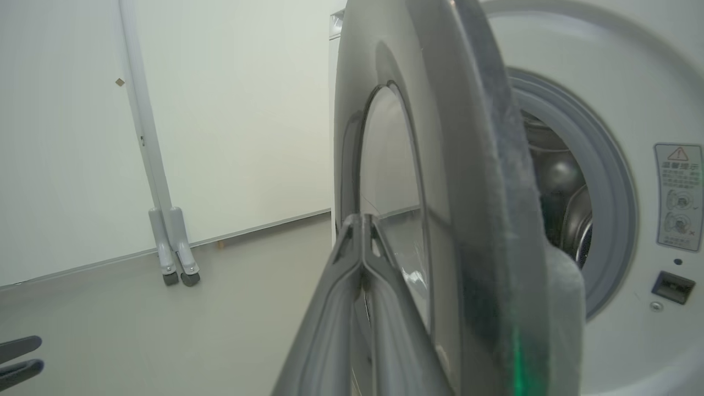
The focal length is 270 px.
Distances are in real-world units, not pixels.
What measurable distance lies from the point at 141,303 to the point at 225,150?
0.671 m

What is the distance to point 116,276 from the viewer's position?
3.710 feet

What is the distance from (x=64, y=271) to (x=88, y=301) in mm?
187

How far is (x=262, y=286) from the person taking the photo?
1046mm

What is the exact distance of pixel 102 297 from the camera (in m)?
0.977

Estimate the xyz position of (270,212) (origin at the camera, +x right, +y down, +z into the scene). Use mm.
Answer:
(-406, -26, 1331)

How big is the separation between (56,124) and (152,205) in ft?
1.308

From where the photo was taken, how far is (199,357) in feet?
2.395

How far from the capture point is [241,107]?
1.142 m

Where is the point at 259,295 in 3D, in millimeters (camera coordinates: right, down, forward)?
(-344, 285, 992)

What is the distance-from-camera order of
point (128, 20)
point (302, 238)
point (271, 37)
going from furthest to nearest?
point (302, 238), point (271, 37), point (128, 20)

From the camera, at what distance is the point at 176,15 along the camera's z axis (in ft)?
3.117

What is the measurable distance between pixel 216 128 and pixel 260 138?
181mm

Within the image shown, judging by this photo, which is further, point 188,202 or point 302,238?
point 302,238

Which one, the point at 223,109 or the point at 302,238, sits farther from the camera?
the point at 302,238

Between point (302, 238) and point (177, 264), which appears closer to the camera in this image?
point (177, 264)

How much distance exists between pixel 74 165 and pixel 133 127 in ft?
0.804

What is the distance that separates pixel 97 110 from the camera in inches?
36.27

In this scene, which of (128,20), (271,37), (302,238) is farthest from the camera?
(302,238)

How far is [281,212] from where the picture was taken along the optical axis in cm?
135.8

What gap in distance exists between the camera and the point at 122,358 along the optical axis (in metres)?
0.723

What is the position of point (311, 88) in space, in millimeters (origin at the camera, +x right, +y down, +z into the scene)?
(-193, -602, 1256)

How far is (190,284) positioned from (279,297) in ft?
1.250
